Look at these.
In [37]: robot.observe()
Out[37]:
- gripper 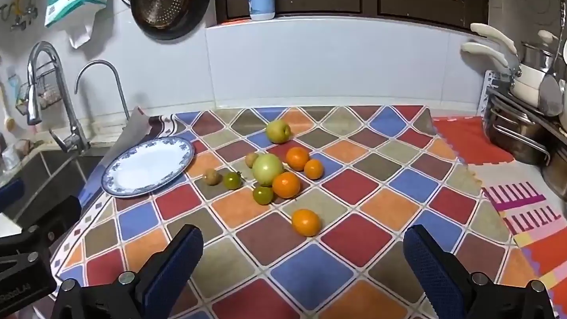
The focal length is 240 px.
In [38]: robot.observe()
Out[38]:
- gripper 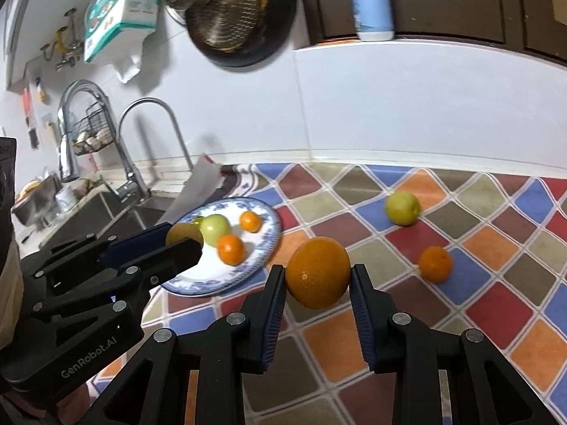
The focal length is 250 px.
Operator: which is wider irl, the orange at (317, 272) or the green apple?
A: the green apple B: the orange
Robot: A
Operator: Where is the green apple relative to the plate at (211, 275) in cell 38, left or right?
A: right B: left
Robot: A
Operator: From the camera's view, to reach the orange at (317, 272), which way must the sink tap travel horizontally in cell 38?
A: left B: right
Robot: B
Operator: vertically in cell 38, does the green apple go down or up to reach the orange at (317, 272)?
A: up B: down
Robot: B
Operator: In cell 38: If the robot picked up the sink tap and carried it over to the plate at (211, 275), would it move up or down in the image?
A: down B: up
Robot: A
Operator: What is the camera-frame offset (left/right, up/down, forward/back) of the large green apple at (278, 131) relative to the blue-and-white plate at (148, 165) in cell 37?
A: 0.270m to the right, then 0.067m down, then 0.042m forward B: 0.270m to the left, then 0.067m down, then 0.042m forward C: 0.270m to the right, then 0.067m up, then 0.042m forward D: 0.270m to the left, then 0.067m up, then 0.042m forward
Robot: C
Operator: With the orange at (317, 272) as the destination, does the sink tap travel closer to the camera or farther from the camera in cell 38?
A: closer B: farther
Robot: A
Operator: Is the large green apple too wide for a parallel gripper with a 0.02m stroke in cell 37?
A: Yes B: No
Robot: A
